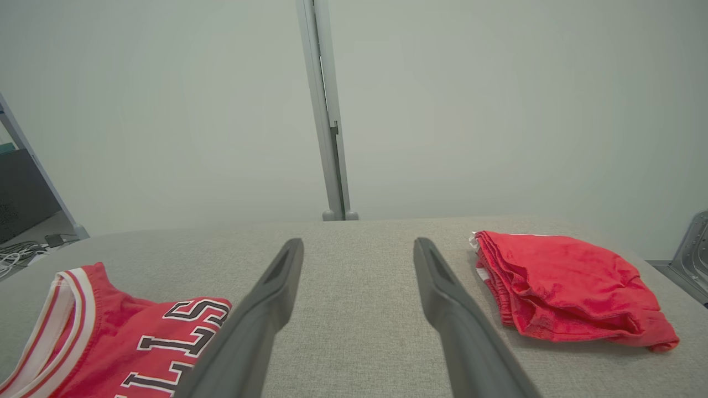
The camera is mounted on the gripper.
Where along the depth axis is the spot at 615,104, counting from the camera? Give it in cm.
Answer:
Approx. 60.9 cm.
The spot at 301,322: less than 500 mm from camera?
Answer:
Yes.
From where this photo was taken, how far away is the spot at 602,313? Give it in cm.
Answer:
Approx. 22.8 cm.
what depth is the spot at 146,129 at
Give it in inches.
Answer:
Approx. 31.9 in.
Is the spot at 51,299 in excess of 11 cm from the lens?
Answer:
Yes.
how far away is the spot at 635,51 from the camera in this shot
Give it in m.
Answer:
Approx. 0.554 m.
